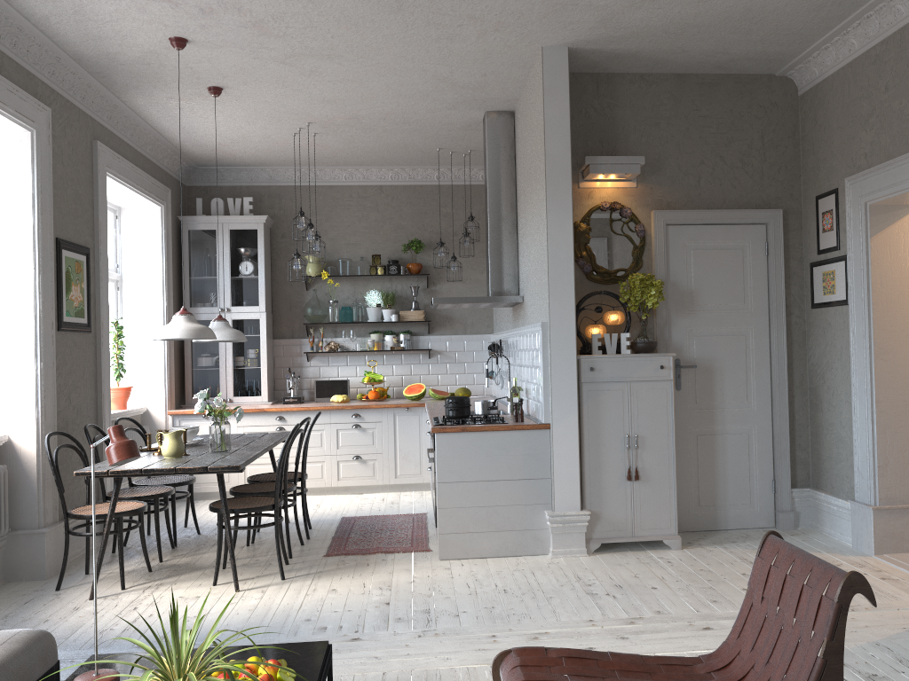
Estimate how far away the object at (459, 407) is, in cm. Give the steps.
Edge pixels: (444, 406), (470, 406)
True size: about 17.8 cm
Size in the image = 470 - 444 = 26 px
Focal length: about 790 px
Depth = focal length * true size / size in the image = 790 * 17.8 / 26 = 540.8 cm
